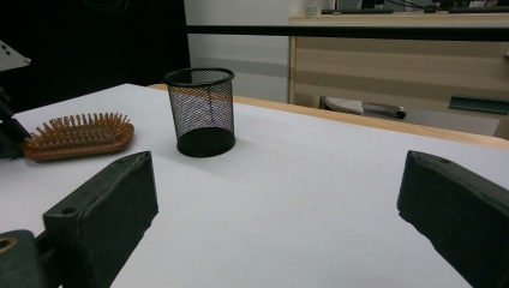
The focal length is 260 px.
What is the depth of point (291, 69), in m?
1.499
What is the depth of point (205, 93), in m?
0.299
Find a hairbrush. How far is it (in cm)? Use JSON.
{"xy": [77, 137], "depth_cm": 35.2}
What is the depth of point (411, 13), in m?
1.245
